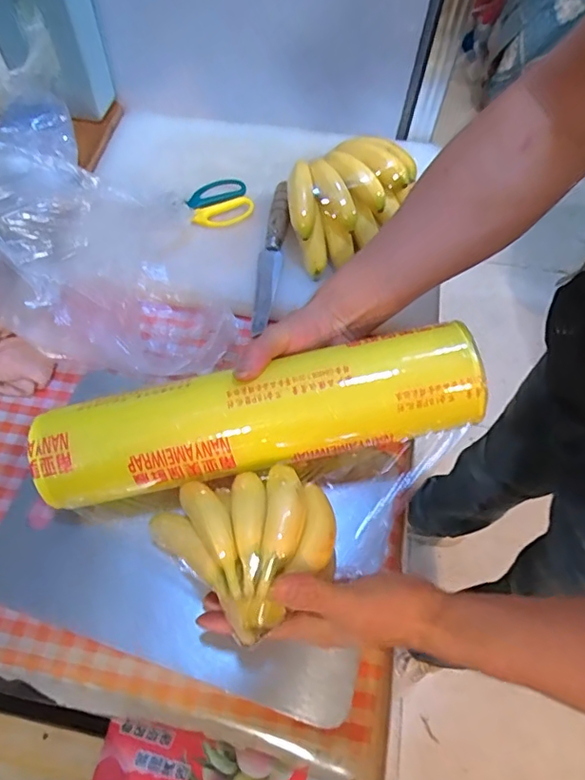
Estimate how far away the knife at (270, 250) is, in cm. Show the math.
Opposite edges: (282, 181), (259, 335)
True span across the line of sight ~ 17.5 cm
Span in pixels = sqrt((282 - 259)**2 + (335 - 181)**2) = 156 px
Focal length ~ 530 px
Depth = focal length * true span / span in pixels = 530 * 17.5 / 156 = 59.5 cm
